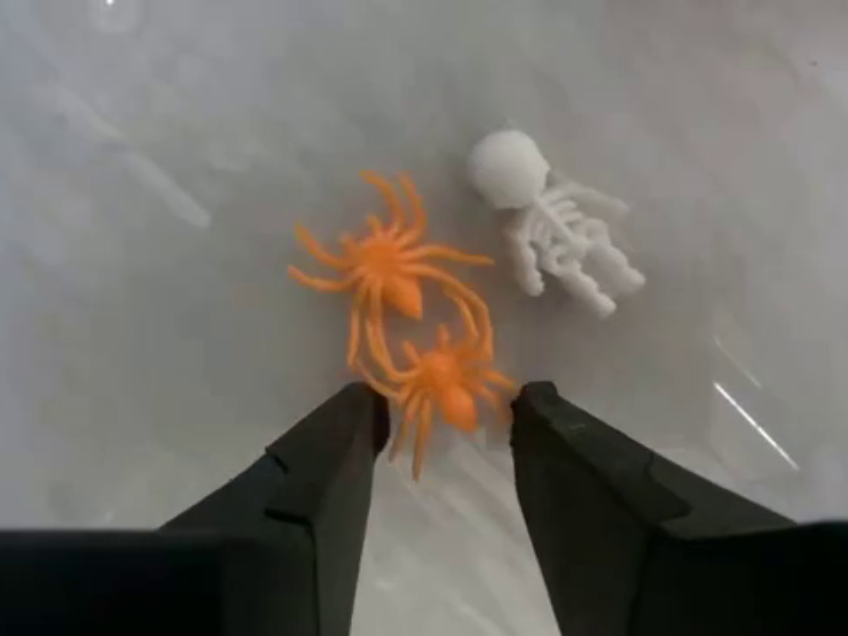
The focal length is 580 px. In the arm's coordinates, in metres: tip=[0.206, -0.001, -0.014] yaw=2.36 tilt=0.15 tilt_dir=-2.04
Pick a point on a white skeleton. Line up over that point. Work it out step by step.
White skeleton: pixel (552, 219)
Where the gripper would land: (453, 411)
Gap right in the picture ≈ 0.015 m
Gap up in the picture ≈ 0.036 m
Picture right, in the arm's axes = (cos(yaw), sin(yaw)) = (cos(2.36), sin(2.36)) = (-0.710, 0.704)
Picture up, in the arm's axes = (-sin(yaw), cos(yaw)) = (-0.704, -0.710)
Move = gap right × picture right + gap up × picture up = 0.015 × (-0.710, 0.704) + 0.036 × (-0.704, -0.710) = (-0.036, -0.015) m
Goal = tip + move = (0.206, -0.001) + (-0.036, -0.015) = (0.170, -0.016) m
Length of the move = √((-0.036)² + (-0.015)²) = 0.039 m
Lined up to begin with (within 0.02 m)? 0.039 ≥ 0.02, so no
